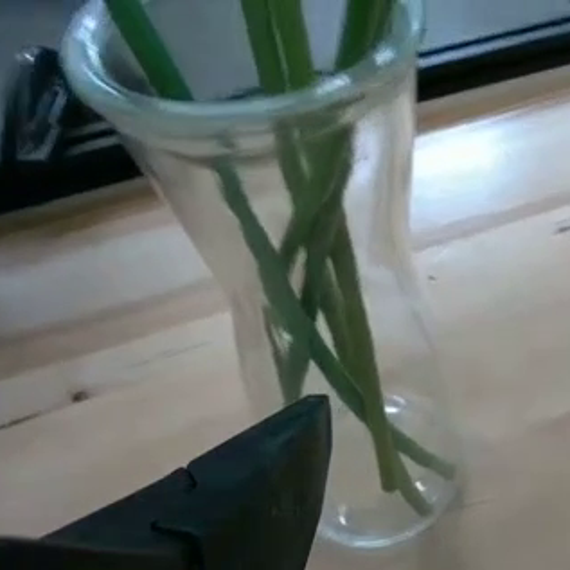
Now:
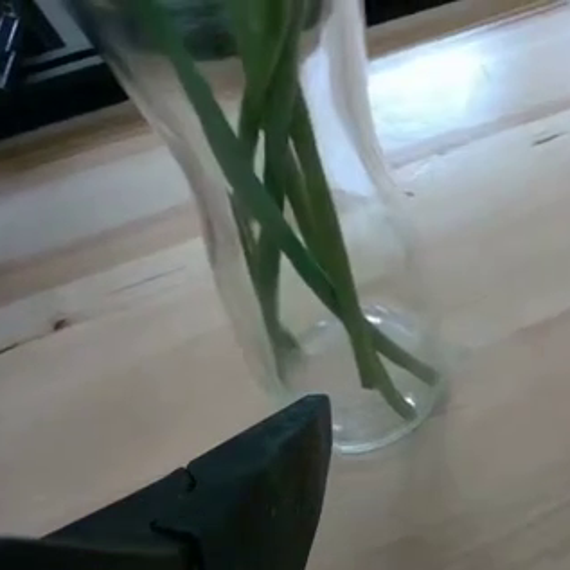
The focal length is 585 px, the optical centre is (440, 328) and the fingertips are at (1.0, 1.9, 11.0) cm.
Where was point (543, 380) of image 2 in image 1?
[562, 479]
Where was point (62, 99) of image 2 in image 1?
[98, 169]
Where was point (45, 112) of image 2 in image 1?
[83, 180]
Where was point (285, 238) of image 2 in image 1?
[314, 346]
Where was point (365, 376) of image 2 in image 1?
[386, 476]
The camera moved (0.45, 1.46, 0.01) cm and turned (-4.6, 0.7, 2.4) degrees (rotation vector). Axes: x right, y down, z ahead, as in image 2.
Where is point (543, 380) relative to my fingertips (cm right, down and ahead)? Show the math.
Match in image 1: (562, 479)
Lens distortion: small
With the camera's turn undone = (562, 479) rotated by (4.6, -0.7, -2.4) degrees = (558, 425)
Disparity in y = 425 - 380 = 45 px
Pixels from centre = 425 - 328 = 97 px
Depth = (focal length * move down - pixels from centre * move ahead) / disparity = (585 * 1.46 - 97 * 0.01) / 45 = (854.1 - 0.97) / 45 = 853.13 / 45 = 19.0 cm
Right of the camera = (x - centre x) * depth / focal length = (543 - 440) * 19.0 / 585 = 3.3 cm
Down from the camera = (y - centre y) * depth / focal length = (380 - 328) * 19.0 / 585 = 1.7 cm
From the fingertips = (right, down, depth) - fingertips = (3.3, 1.7, 19.0) - (1.0, 1.9, 11.0) = (2.3, -0.2, 8.0) cm
If I closed now, would that point be between the fingertips? no
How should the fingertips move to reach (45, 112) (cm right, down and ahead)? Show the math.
Match in image 1: (83, 180)
Lens distortion: small, but there's too little parallax to triangulate reliably
Estimated depth ≈ 25.4 cm
Right of the camera ≈ -17.4 cm
Down from the camera ≈ -9.5 cm
From the fingertips = (right, down, depth) - fingertips = (-17.4, -9.5, 25.4) - (1.0, 1.9, 11.0) = (-18.4, -11.4, 14.4) cm
If I closed now, would that point be between the fingertips? no
